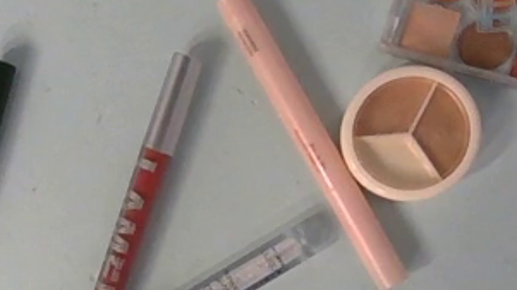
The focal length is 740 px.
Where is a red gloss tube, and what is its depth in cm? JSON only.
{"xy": [162, 139], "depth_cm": 29.7}
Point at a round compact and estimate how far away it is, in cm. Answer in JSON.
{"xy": [409, 127], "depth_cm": 27.3}
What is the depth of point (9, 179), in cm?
32.3
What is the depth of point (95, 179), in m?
0.32
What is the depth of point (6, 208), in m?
0.33
